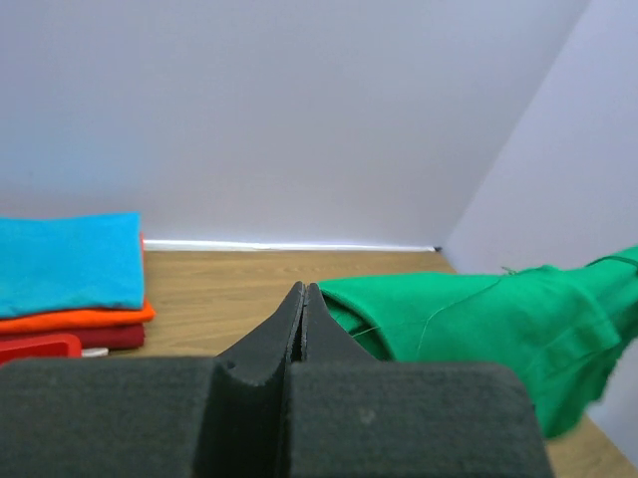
lens-to-spot at pixel <389, 146> distance - 33 inches.
camera-to-spot at pixel <348, 235> distance - 38 inches.
the spot at pixel <333, 85> depth value - 28 inches.
